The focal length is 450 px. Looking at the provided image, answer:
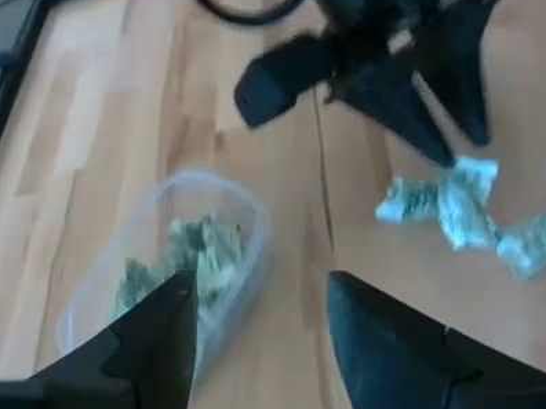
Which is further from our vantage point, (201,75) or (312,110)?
(201,75)

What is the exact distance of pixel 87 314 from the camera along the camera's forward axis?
315mm

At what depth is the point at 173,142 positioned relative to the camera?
384 mm

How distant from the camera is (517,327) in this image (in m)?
0.24

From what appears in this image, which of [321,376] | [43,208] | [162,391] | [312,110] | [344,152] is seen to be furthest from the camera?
[43,208]

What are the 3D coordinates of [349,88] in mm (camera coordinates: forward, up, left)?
(238, 60, -39)

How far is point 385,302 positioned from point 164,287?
0.148 feet

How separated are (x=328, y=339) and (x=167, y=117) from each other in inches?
9.77

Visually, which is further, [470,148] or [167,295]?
[470,148]

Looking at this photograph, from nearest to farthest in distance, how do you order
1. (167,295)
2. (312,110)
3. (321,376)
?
(167,295)
(321,376)
(312,110)

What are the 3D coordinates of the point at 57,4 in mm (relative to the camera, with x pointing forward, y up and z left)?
(597, 281, 302)

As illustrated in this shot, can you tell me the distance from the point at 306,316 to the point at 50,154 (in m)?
0.32

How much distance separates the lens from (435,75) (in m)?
0.27

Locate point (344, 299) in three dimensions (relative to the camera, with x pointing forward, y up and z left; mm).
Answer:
(95, -20, -14)

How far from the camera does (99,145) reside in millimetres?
413

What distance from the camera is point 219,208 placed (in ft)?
1.09

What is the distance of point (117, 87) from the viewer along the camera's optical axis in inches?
17.77

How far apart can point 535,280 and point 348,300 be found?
0.20 meters

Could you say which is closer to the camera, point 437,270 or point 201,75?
point 437,270

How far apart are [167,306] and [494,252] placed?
8.88 inches

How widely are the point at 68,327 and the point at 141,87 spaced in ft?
0.80

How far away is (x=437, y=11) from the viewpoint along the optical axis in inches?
9.83

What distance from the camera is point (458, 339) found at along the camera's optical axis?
74 millimetres
